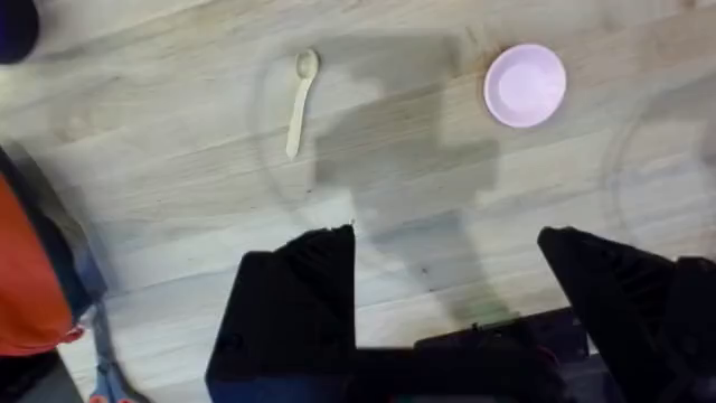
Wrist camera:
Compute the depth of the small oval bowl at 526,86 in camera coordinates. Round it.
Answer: About 41cm from the camera.
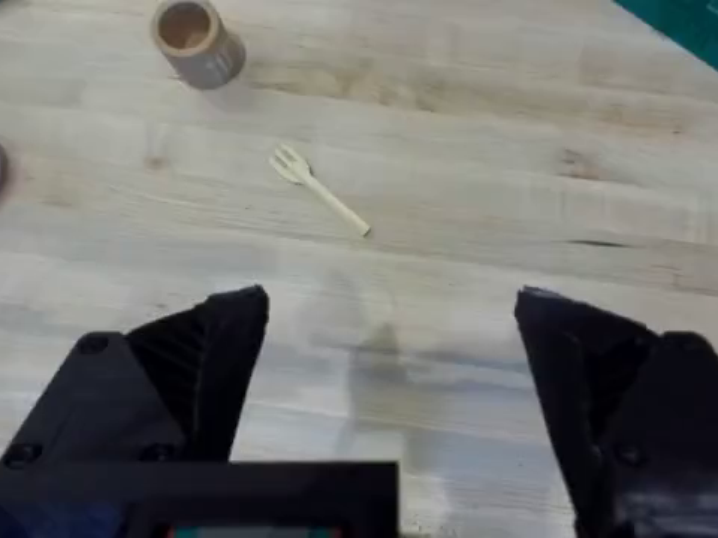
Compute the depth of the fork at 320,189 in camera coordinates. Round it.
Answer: About 49cm from the camera.
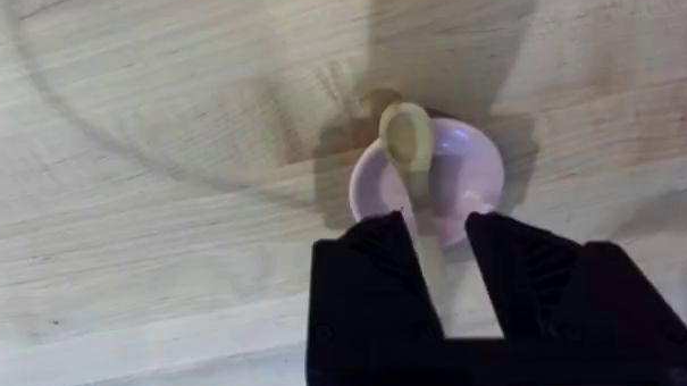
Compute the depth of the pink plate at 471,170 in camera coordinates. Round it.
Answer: About 21cm from the camera.
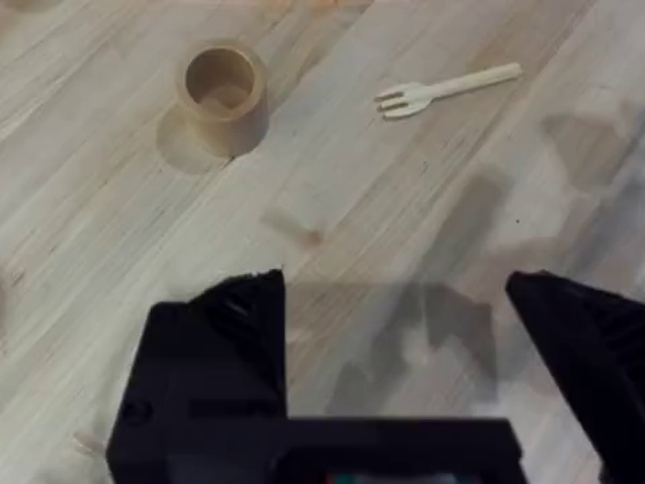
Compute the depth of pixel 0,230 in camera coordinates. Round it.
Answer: About 33cm from the camera.
